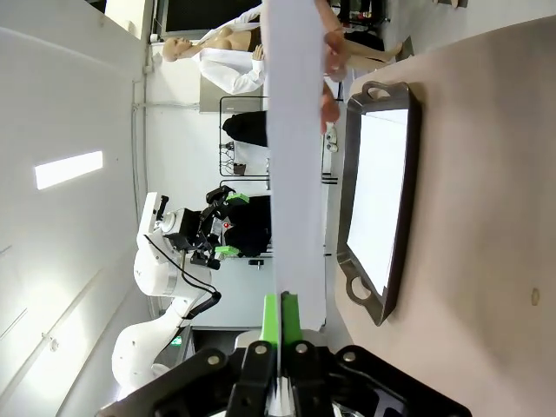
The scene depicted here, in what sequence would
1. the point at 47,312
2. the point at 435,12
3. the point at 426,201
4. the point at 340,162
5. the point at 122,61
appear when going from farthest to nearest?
1. the point at 340,162
2. the point at 122,61
3. the point at 47,312
4. the point at 435,12
5. the point at 426,201

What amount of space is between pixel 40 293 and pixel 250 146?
313.3 centimetres

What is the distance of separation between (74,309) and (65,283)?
0.866 ft

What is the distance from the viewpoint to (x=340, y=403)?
0.09m

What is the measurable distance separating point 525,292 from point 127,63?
13.885 feet

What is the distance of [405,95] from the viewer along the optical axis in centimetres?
41.7

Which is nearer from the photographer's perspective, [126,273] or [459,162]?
[459,162]

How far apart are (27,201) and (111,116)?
5.647 ft

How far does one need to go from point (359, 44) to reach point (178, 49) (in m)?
1.24

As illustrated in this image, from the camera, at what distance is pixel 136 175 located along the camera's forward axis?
3.94 meters

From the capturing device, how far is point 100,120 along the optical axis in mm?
2874

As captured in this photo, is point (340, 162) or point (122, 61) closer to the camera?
point (122, 61)

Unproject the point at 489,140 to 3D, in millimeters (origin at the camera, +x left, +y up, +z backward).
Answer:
(-215, 79, -263)

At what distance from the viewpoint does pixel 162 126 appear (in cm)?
402.6

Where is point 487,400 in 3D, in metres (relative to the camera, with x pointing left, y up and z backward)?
(-0.218, -0.192, -0.234)

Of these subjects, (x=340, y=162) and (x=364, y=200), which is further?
(x=340, y=162)

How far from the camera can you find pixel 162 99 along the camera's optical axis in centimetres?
392.7

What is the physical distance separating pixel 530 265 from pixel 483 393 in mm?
149

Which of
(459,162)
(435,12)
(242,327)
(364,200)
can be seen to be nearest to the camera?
(459,162)

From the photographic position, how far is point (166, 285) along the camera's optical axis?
0.62 meters

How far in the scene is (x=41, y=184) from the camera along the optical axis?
194.2 cm

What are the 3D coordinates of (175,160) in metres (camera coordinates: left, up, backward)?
(1.453, 0.796, -4.167)

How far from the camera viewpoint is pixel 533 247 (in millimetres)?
206
